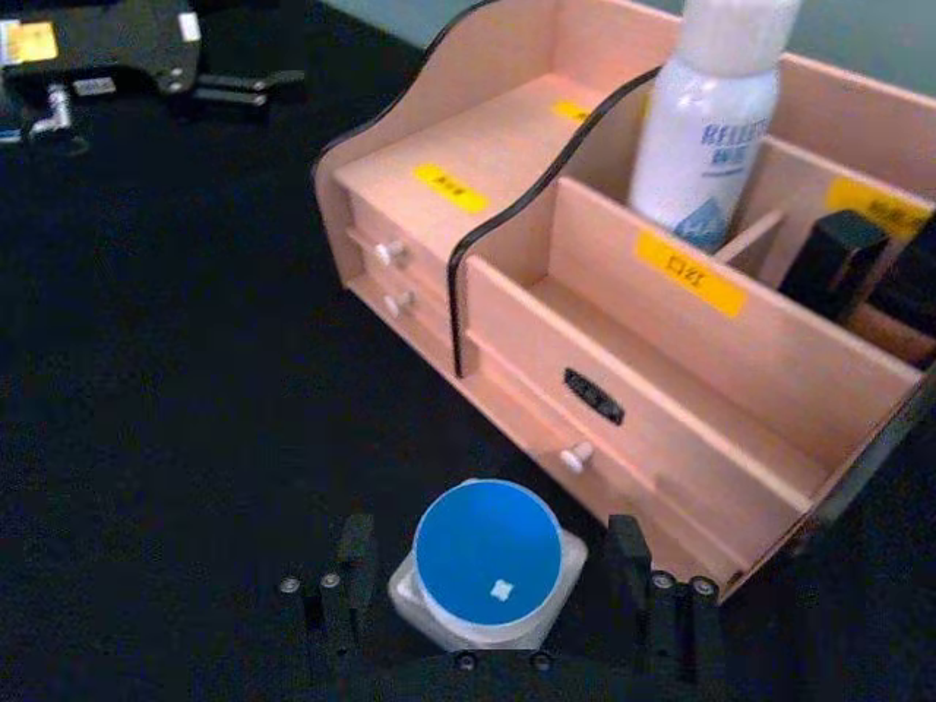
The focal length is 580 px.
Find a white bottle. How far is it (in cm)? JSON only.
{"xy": [710, 130], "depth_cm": 20.4}
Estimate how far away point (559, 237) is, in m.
0.282
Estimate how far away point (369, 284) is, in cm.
35.9
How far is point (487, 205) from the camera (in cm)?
28.7
